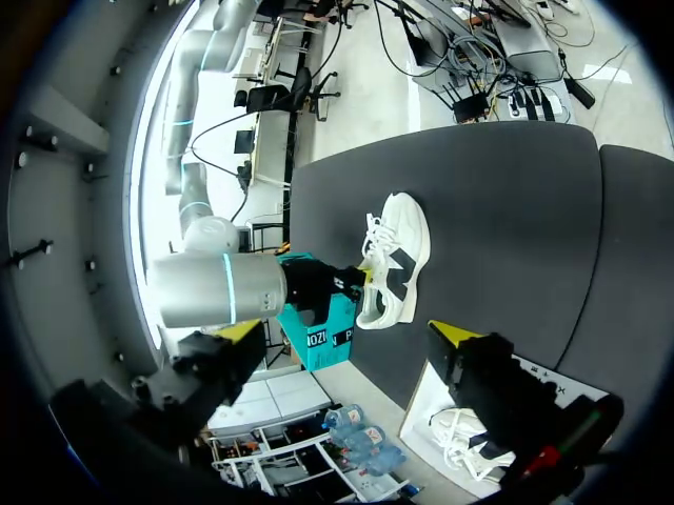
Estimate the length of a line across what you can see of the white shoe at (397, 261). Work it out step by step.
True size ≈ 12.3 cm
Opposite edges: (363, 258), (424, 265)
Size in the image = √((424 - 363)² + (265 - 258)²) = 61 px
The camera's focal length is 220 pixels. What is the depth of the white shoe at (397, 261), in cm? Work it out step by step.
Distance from the camera = focal length · true size / size in the image = 220 · 12.3 / 61 = 44.4 cm
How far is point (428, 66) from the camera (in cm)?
74.4
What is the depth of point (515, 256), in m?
0.267
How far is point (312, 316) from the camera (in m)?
0.349
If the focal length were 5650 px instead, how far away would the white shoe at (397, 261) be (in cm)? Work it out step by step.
Distance from the camera = focal length · true size / size in the image = 5650 · 12.3 / 61 = 1139.3 cm
